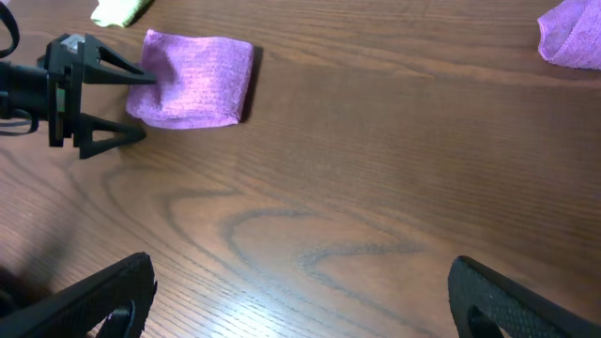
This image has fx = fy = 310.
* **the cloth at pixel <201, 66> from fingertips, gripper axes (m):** 0.121 to the left, 0.030 up, 0.320 forward
